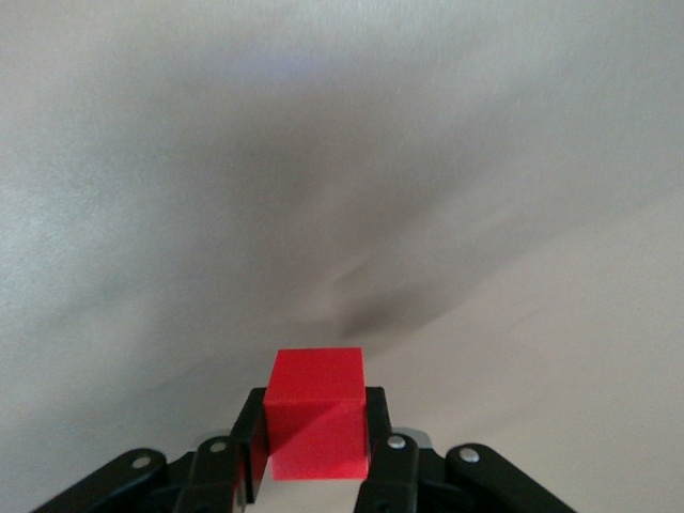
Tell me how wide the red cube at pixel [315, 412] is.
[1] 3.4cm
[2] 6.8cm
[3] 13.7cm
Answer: 1
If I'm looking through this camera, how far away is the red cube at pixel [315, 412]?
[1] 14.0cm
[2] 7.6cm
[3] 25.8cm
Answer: 1
